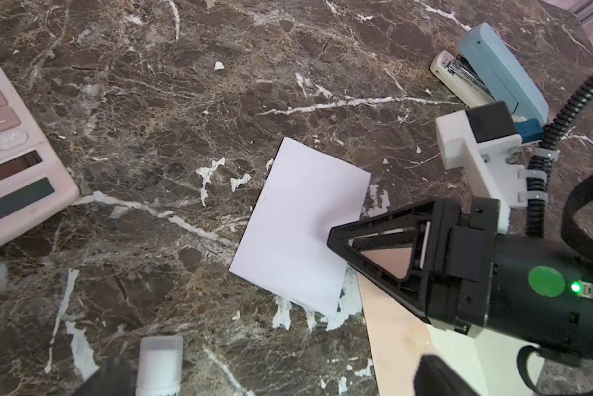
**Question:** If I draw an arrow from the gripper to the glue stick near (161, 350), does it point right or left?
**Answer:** Left

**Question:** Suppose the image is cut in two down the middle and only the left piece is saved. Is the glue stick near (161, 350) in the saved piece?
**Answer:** Yes

